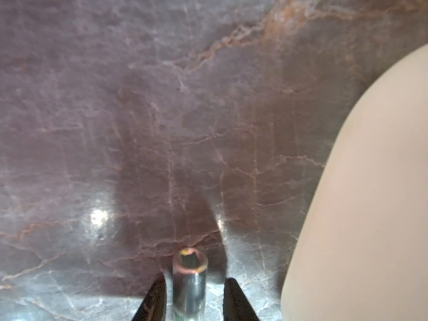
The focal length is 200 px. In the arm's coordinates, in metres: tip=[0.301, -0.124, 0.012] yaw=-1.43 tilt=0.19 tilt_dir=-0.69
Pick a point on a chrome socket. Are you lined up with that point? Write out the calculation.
Chrome socket: pixel (189, 295)
Spot straight below the gripper: (194, 288)
Offset right in the picture ≈ -0.003 m
Offset up in the picture ≈ 0.001 m
Picture right, in the arm's axes = (cos(yaw), sin(yaw)) = (cos(-1.43), sin(-1.43)) = (0.140, -0.990)
Picture up, in the arm's axes = (-sin(yaw), cos(yaw)) = (0.990, 0.140)
Move = offset right × picture right + offset up × picture up = -0.003 × (0.140, -0.990) + 0.001 × (0.990, 0.140) = (0.001, 0.003) m
Goal = tip + move = (0.301, -0.124) + (0.001, 0.003) = (0.302, -0.121) m
Length of the move = √(0.001² + 0.003²) = 0.003 m
Lined up (within 0.02 m)? 0.003 < 0.02, so yes
